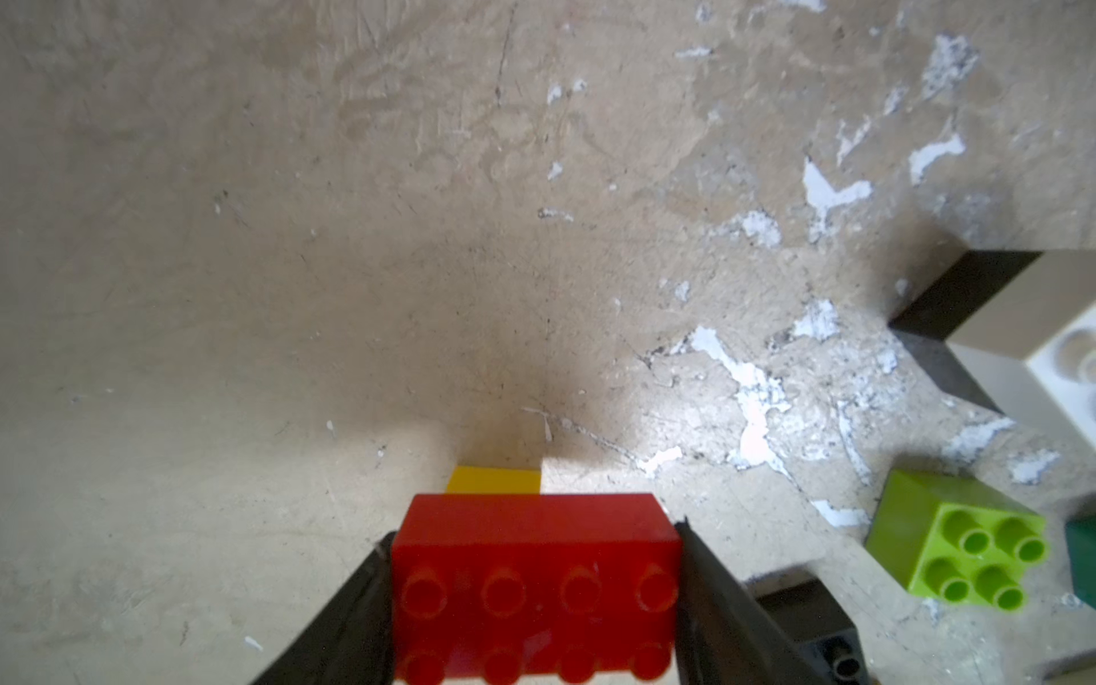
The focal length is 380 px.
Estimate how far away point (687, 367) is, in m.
0.13
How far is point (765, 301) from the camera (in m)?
0.12
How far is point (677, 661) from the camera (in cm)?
8.6
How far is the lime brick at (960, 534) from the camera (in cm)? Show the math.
Physical size ≈ 4.0 cm
Opposite edges: (938, 599), (979, 481)
Size in the image = √((979 − 938)² + (599 − 481)²) = 125 px
Distance = focal length × physical size / size in the image = 380 × 4.0 / 125 = 12.2 cm
